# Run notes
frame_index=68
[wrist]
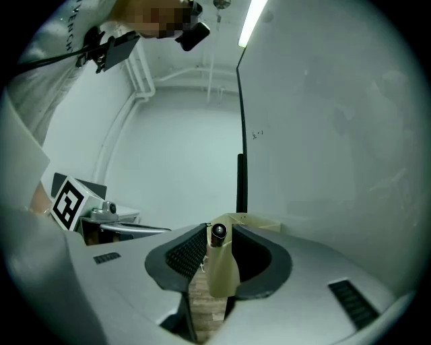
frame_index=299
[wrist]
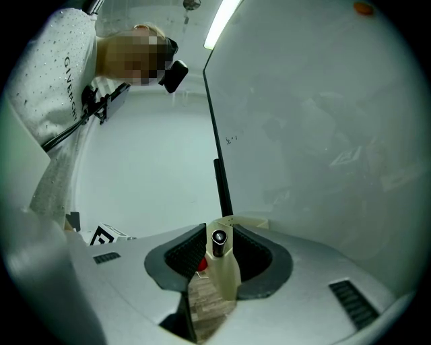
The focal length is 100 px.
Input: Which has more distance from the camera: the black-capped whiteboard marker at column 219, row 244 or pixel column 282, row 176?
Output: Pixel column 282, row 176
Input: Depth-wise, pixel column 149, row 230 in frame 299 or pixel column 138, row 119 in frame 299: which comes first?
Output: Pixel column 149, row 230 in frame 299
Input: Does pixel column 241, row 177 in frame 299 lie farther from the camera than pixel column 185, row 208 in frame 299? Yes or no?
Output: No
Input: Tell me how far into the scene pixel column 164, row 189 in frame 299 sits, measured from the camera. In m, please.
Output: 1.43 meters
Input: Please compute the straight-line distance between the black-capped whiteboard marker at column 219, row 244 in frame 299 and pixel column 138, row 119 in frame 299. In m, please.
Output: 2.39 meters
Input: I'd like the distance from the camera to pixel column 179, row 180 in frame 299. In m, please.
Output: 1.56 meters
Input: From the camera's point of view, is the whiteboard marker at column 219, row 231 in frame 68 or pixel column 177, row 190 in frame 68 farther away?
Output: Pixel column 177, row 190 in frame 68
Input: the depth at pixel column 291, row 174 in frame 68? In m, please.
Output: 0.14 meters
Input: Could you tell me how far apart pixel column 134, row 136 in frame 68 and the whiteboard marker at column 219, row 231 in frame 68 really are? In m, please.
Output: 2.24 meters
